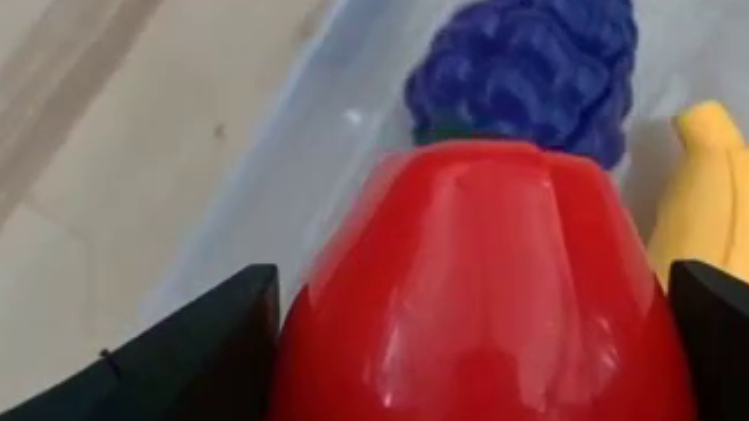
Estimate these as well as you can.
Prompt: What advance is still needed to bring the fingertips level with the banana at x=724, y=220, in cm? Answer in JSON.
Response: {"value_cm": 5.1}

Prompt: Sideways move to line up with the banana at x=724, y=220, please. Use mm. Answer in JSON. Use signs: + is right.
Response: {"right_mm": 59}

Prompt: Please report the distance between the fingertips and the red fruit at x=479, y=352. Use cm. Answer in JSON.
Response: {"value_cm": 3.0}

